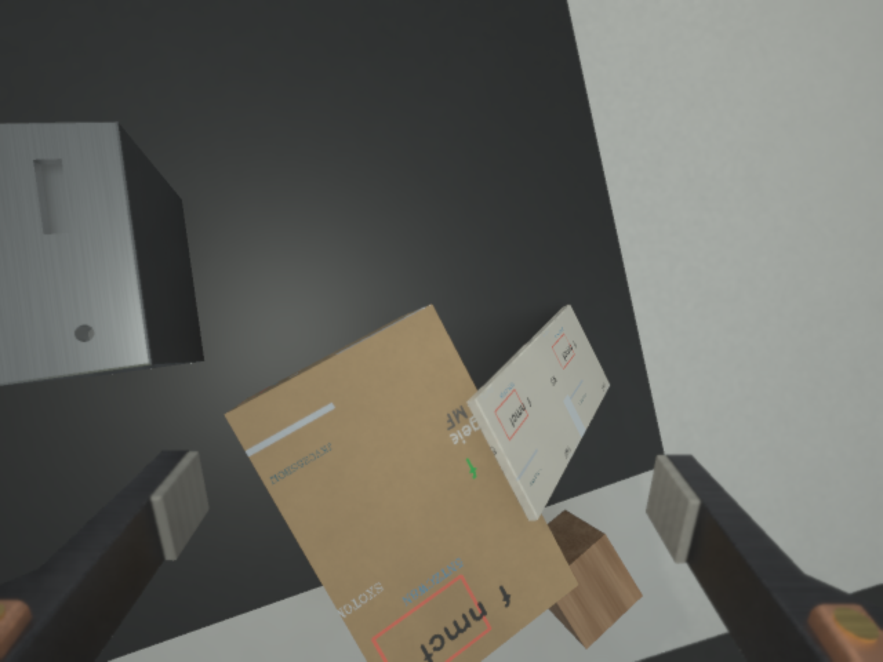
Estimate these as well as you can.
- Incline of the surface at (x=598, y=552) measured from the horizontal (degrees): 1 deg
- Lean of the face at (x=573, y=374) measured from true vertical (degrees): 53 deg
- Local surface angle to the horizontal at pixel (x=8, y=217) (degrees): 0 deg
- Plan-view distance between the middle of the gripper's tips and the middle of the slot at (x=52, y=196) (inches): 4.4 in
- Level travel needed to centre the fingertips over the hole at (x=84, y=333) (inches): 3.4 in
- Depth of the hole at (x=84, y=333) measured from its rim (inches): 0.3 in
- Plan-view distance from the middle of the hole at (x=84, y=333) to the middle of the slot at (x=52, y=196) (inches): 1.4 in
